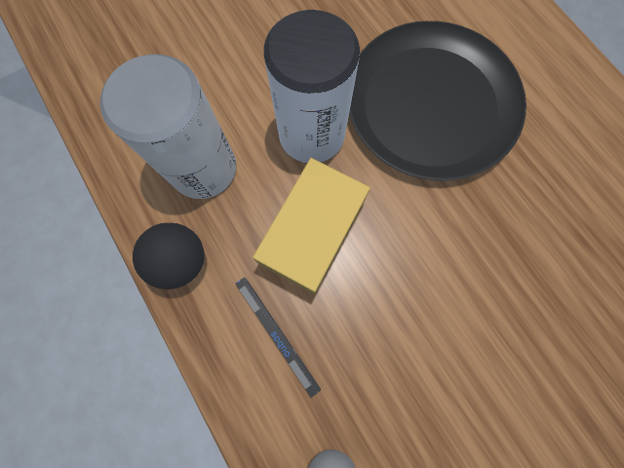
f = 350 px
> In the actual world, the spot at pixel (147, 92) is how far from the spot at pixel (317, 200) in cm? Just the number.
15
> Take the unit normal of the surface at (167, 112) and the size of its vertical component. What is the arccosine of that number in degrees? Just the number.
0
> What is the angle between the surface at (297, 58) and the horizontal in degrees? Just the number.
0
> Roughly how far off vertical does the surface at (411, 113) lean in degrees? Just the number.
90
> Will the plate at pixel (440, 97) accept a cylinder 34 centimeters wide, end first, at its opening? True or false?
false
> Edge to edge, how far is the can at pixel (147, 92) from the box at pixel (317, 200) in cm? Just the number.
6
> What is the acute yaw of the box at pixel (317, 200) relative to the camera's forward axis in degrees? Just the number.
29
